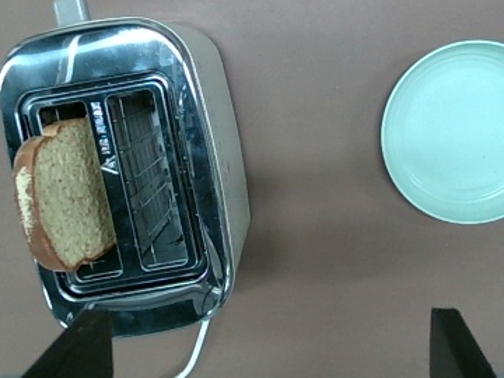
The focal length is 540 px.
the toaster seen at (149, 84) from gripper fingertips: 27.4 cm
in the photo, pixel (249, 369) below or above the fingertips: below
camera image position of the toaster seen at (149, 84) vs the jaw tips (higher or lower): higher
